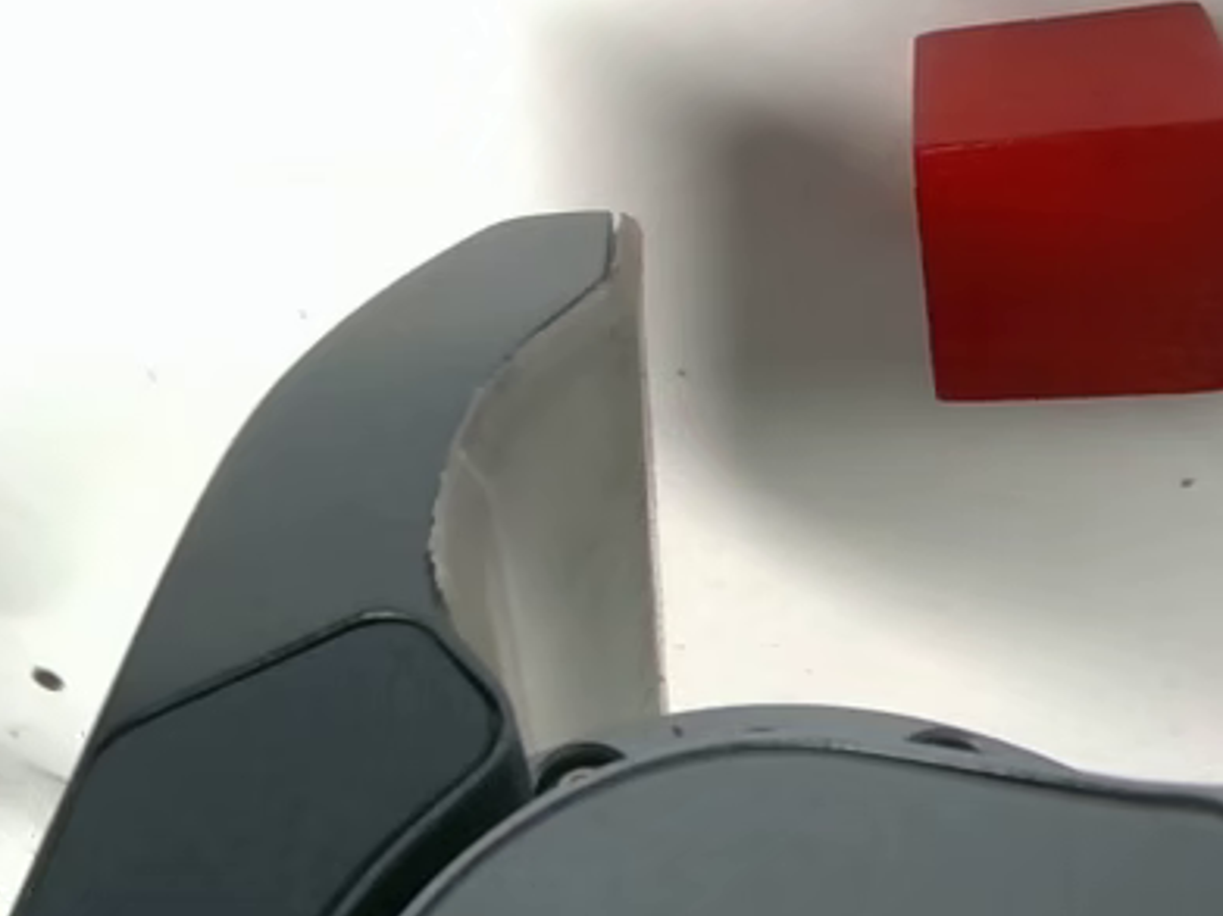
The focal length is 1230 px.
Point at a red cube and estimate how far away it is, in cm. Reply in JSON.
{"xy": [1090, 142], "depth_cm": 14.9}
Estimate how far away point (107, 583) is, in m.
0.30
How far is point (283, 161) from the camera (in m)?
0.22
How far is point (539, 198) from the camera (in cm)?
21.5
